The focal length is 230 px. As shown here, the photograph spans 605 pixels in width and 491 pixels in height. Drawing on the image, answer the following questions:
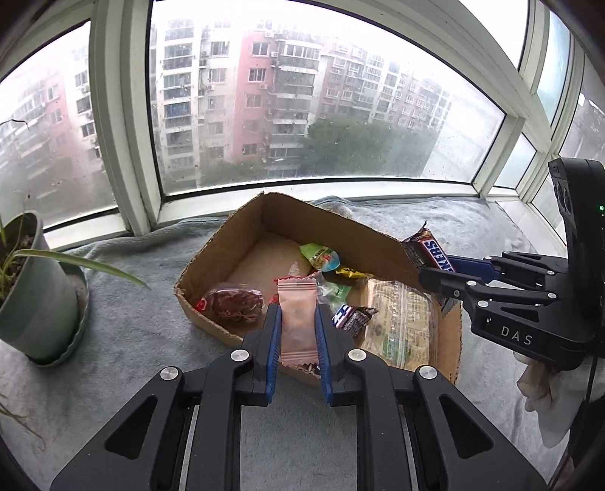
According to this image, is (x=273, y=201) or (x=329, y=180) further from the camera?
(x=329, y=180)

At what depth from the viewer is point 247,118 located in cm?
26.3

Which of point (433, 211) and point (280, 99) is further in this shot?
point (433, 211)

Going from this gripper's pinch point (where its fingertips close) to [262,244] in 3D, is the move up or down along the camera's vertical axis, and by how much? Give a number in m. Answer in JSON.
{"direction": "up", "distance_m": 0.043}

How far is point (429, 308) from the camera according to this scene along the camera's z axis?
21.2 centimetres

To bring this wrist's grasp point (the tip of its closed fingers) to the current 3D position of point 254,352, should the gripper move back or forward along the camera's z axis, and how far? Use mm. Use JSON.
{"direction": "back", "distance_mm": 51}

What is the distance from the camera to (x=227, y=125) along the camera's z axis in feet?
0.850

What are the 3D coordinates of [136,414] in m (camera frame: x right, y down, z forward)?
(-0.048, 0.048, 0.043)

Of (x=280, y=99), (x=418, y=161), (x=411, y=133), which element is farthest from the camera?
(x=418, y=161)

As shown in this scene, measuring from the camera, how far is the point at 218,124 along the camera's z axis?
0.253 metres

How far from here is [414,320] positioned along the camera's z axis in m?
0.201

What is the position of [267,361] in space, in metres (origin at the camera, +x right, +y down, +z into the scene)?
(-0.011, 0.039, 0.074)

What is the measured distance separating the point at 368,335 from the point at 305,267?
11.4cm

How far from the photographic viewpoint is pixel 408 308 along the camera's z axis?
0.210 m

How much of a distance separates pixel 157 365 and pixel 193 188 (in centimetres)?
24.0

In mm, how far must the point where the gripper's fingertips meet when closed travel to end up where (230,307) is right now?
87

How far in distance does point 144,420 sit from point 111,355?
0.196 m

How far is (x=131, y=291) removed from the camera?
217 millimetres

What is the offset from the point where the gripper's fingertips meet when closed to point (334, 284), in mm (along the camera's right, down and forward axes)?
(40, 3, 127)

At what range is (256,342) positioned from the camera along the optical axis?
0.279 ft

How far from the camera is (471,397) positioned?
0.603ft

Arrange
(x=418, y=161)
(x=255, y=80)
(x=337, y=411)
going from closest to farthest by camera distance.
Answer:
(x=337, y=411) → (x=255, y=80) → (x=418, y=161)

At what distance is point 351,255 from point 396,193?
22.7 cm

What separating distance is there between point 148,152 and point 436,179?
0.613 metres

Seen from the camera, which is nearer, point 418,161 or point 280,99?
point 280,99

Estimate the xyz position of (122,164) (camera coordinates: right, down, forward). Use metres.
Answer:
(-0.186, -0.092, 0.182)

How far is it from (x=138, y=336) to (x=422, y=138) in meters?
0.565
